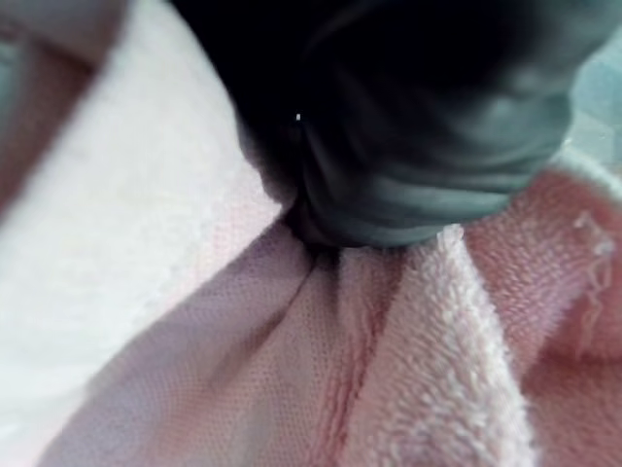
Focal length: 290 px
In this photo, does the spot at pixel x=156, y=60 lie less than 1 inch from the point the shot was taken from? (Y/N) Answer: N
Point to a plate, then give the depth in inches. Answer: No plate in view, so I can't say.
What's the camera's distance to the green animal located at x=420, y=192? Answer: The camera can't see the green animal from here.
Does the spot at pixel x=173, y=135 sit beyond the 1.6 inches mark from the camera? (Y/N) Answer: Y
Give an estimate of the distance between the spot at pixel x=58, y=346 and the cloth located at x=408, y=370. Answer: I get 4.1 inches.
